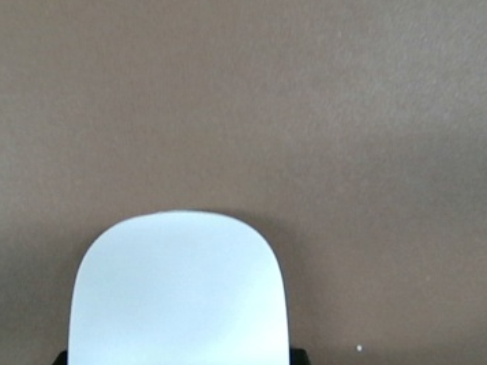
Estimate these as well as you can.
Query: What's the camera depth reading for the mouse at column 177, row 304?
(1) 27 cm
(2) 14 cm
Result: 2
Query: How far does the surface at column 26, row 94 lie from the point of view of this shot?
(1) 15 cm
(2) 26 cm
Result: 1
Query: Between the surface at column 340, row 147 and the mouse at column 177, row 304, what's the distance?
(1) 11 cm
(2) 6 cm
(3) 21 cm
Result: 2
Query: Estimate depth: the surface at column 298, row 260.
(1) 15 cm
(2) 11 cm
Result: 1
